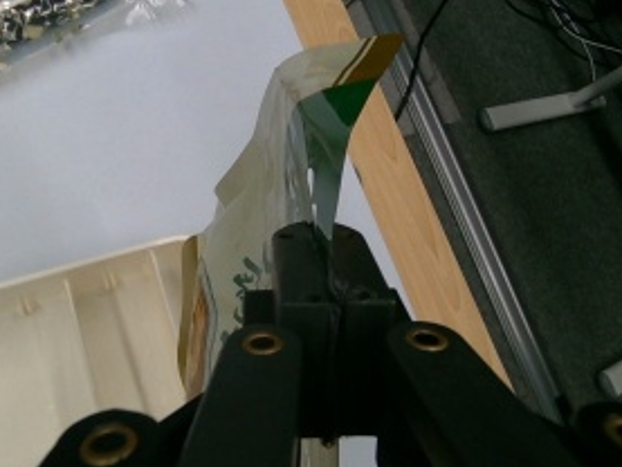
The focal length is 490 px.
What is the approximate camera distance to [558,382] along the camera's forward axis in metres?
1.337

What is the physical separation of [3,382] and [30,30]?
0.762 feet

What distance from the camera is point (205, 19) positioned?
38.8 cm

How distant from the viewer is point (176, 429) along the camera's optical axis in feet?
0.198

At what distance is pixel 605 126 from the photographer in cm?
167.5

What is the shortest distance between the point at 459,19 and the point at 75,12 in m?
1.449

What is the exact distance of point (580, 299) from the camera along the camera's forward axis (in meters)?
1.437

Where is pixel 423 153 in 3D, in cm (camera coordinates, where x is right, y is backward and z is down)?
(30.8, -138.3, -22.2)

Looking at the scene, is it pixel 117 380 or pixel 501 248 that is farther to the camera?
pixel 501 248

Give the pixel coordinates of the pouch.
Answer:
[281,189]

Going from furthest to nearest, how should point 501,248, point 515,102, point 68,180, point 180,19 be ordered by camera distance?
point 515,102 > point 501,248 > point 180,19 > point 68,180

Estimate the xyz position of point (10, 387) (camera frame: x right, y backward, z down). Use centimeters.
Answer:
(-17.7, -27.2, 9.1)

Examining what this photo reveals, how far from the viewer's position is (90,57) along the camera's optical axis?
34.2cm

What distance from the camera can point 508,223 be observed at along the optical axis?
1.403 m

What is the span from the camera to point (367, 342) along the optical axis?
0.267 ft

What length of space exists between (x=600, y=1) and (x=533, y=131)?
27.58 inches

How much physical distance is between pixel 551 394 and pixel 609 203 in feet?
2.136

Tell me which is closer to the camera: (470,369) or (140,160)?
(470,369)
